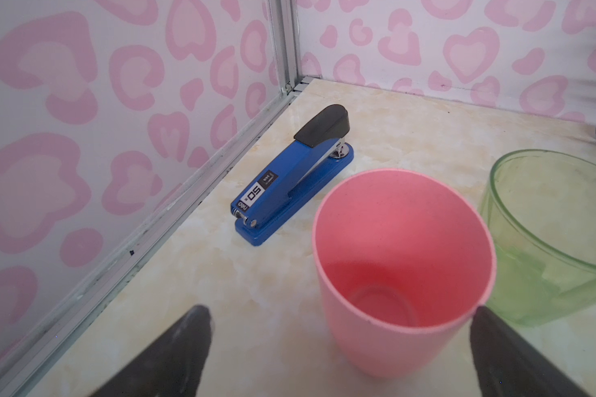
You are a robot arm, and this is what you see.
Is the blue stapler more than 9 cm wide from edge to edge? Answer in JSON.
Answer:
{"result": false}
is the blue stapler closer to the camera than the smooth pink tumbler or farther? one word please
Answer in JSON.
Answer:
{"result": "farther"}
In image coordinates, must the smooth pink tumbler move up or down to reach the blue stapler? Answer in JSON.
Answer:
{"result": "up"}
